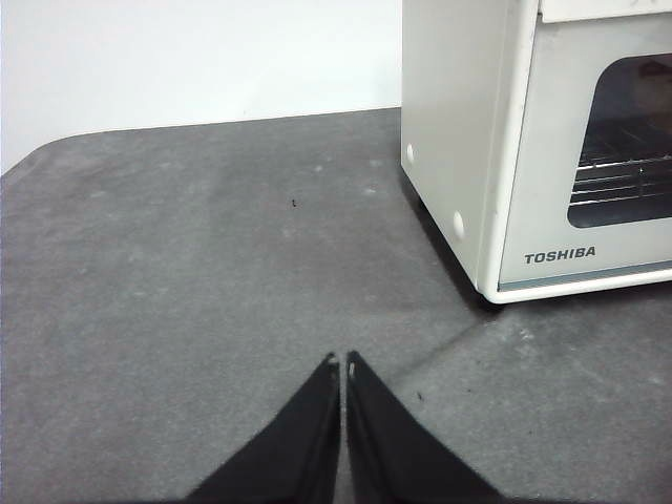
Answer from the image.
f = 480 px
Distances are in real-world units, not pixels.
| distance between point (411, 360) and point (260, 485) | 22 cm |
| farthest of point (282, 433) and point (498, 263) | Point (498, 263) |
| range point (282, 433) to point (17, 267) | 40 cm |
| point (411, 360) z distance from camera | 28 cm |
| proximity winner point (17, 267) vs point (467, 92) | Point (467, 92) |
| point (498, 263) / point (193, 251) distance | 25 cm |
